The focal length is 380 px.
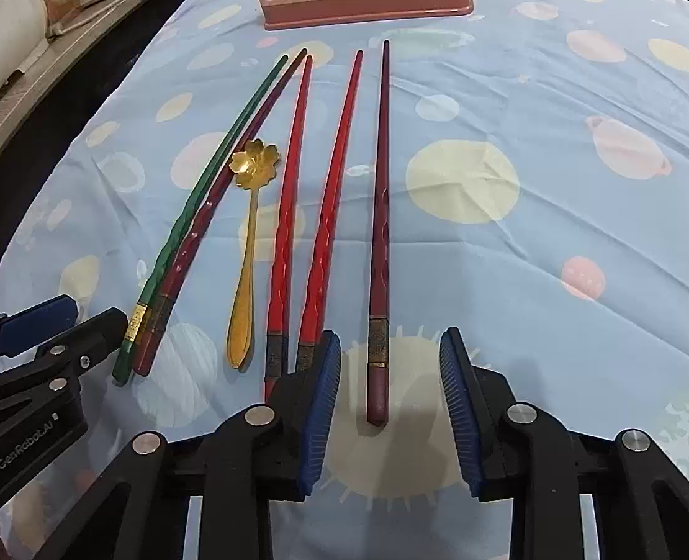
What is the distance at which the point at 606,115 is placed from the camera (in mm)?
162

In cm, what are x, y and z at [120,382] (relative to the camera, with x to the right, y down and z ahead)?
(-10.9, 5.0, 15.8)

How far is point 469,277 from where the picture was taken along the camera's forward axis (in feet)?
0.47

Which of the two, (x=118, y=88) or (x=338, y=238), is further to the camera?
(x=118, y=88)

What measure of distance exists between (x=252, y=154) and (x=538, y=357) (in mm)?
162

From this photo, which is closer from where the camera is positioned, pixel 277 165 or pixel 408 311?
pixel 408 311

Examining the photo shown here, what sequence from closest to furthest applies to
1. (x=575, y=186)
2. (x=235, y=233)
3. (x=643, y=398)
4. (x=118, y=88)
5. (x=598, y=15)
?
(x=643, y=398) < (x=575, y=186) < (x=235, y=233) < (x=598, y=15) < (x=118, y=88)

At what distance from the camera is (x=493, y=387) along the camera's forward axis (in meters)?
0.09

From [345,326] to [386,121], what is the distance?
4.44 inches

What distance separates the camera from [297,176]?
0.618ft

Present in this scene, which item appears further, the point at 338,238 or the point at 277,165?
the point at 277,165

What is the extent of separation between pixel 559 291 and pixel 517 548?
108mm

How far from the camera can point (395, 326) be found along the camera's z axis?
0.467ft

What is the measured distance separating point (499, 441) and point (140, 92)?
376 millimetres

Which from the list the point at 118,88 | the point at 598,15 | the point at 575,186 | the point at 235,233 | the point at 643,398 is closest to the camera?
the point at 643,398

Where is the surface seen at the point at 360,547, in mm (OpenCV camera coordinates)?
(2, 92, 109)

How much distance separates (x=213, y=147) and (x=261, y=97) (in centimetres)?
4.9

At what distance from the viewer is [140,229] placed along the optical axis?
0.657 feet

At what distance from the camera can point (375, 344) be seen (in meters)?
0.14

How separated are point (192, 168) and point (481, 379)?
19.9 cm

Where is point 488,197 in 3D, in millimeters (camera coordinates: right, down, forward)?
(63, -36, 157)

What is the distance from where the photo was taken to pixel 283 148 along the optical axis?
0.20 meters

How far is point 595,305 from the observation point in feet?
0.41
